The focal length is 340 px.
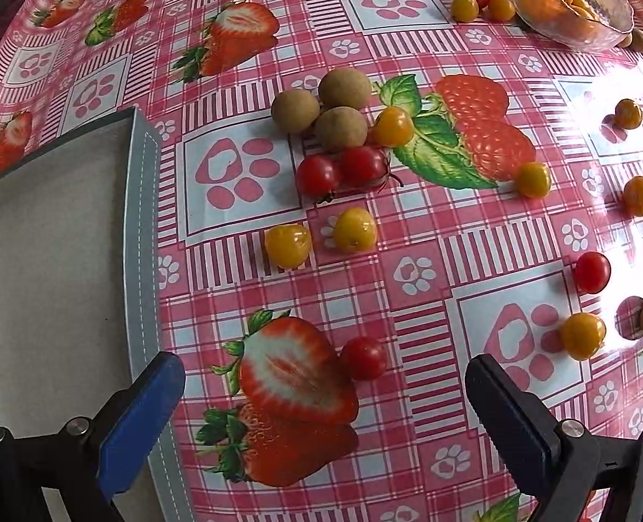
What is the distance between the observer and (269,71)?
0.19 meters

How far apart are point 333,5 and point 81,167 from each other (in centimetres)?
21.8

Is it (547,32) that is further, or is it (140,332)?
(547,32)

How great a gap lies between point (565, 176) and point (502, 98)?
61mm

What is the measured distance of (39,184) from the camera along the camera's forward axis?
0.617ft

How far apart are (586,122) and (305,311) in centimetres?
21.7

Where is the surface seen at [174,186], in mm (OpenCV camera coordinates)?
(-85, -43, 180)

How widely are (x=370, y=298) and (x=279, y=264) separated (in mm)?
44

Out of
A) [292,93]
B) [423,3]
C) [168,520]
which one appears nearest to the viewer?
[168,520]

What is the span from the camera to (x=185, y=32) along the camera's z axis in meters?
0.21

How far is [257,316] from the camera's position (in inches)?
6.23

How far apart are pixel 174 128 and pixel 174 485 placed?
20.5 centimetres

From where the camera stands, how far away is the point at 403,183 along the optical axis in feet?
0.54

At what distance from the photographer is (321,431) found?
0.472ft

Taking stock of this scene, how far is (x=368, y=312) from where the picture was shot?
15.3 cm

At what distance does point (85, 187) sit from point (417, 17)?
0.856ft

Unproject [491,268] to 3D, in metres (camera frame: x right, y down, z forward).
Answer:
(0.083, 0.004, 0.150)

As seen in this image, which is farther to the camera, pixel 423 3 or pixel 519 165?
pixel 423 3

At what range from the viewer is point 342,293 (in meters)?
0.16

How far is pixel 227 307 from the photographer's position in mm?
160

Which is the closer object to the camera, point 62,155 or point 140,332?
point 140,332

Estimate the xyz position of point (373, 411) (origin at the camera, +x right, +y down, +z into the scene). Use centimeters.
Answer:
(2.4, 6.9, 14.3)

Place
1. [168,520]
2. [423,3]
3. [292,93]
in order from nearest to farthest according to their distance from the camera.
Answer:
[168,520]
[292,93]
[423,3]
